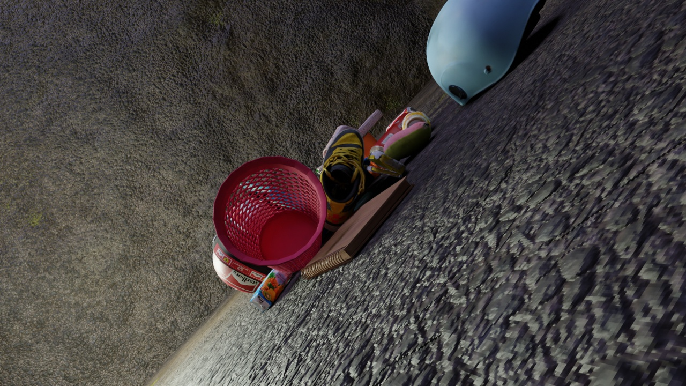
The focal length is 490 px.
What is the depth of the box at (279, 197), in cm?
112.1
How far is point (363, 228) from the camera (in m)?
0.785
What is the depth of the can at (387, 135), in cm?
120.7
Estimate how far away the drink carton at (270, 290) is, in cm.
103.3
